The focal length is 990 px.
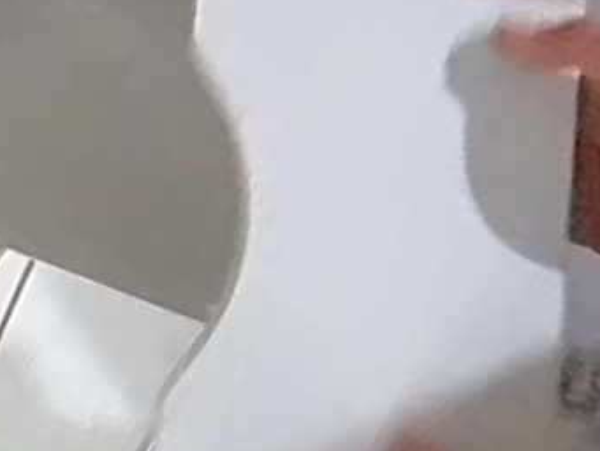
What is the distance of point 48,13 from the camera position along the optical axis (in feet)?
2.151

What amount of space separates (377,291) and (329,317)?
0.065 feet

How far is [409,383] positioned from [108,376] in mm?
237

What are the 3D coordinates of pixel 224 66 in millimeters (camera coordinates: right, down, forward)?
(-28, -58, 355)

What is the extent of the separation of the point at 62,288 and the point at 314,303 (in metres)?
0.234

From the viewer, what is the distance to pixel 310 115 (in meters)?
0.360

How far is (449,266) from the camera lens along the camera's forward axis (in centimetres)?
36.8

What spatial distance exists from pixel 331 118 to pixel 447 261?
6.7 centimetres

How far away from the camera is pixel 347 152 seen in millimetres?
362

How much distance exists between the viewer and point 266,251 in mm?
364

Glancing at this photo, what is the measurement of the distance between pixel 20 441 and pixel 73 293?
8.6 centimetres

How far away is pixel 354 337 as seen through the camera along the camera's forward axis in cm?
36.6

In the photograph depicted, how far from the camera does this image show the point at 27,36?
65.7 centimetres

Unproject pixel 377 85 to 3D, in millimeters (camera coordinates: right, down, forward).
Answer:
(28, -51, 361)

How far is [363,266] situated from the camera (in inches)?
14.48

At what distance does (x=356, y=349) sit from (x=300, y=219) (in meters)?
0.052

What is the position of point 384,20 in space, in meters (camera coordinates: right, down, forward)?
(0.030, -0.074, 0.359)

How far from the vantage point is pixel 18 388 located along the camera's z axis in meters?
0.533
